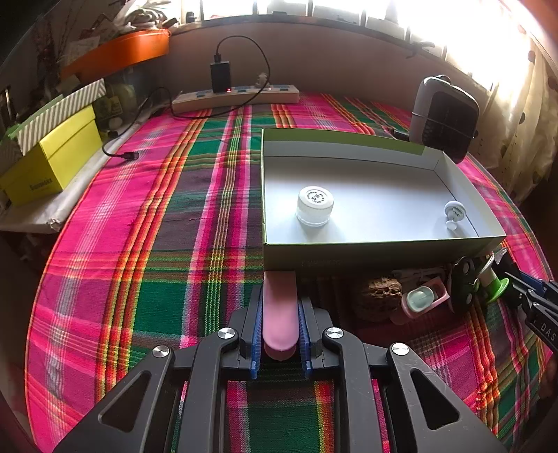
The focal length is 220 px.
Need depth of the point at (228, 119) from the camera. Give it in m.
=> 0.304
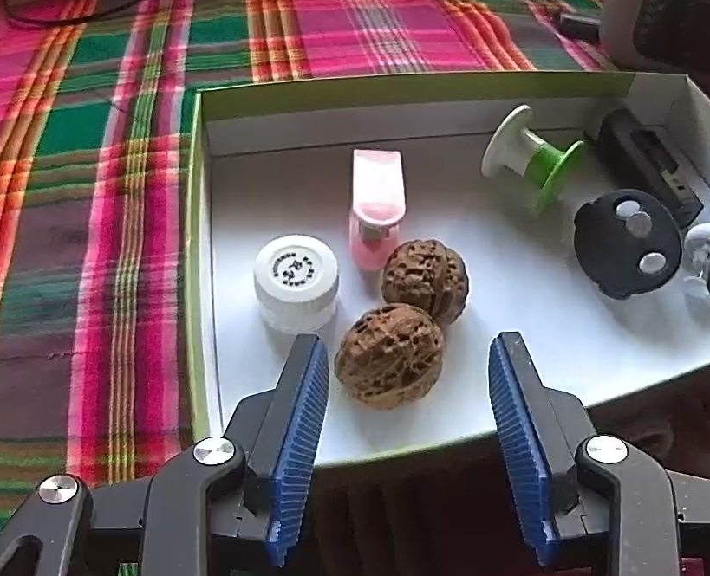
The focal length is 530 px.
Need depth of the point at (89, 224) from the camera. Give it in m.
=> 0.197
